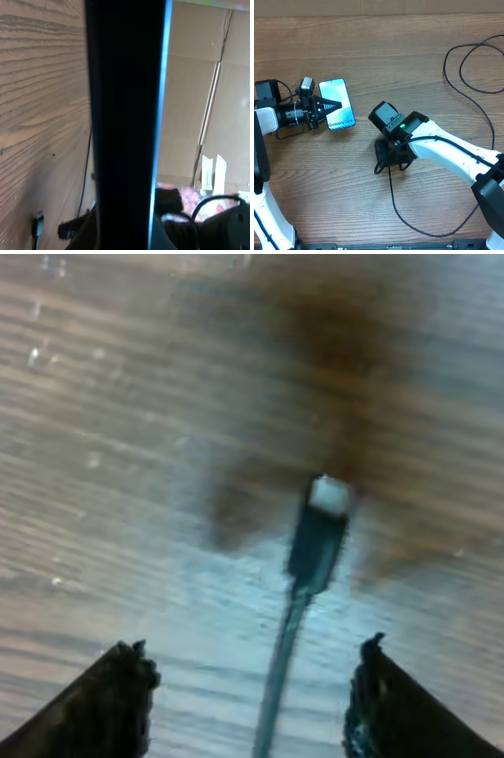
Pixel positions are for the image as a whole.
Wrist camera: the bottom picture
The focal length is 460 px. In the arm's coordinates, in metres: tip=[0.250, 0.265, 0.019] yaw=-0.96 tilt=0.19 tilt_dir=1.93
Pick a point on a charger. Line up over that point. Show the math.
Charger: pixel (314, 541)
Spot straight below the gripper: (277, 593)
Gap right in the picture ≈ 0.009 m
Gap up in the picture ≈ 0.018 m
Picture right, in the arm's axes = (cos(yaw), sin(yaw)) = (cos(-0.96), sin(-0.96)) = (0.574, -0.819)
Picture up, in the arm's axes = (-sin(yaw), cos(yaw)) = (0.819, 0.574)
Move = gap right × picture right + gap up × picture up = 0.009 × (0.574, -0.819) + 0.018 × (0.819, 0.574) = (0.020, 0.003) m
New position = tip + move = (0.250, 0.265) + (0.020, 0.003) = (0.270, 0.268) m
Distance to move = √(0.020² + 0.003²) = 0.02022 m
Lined up before the move (within 0.02 m)? 0.02022 ≥ 0.02, so no
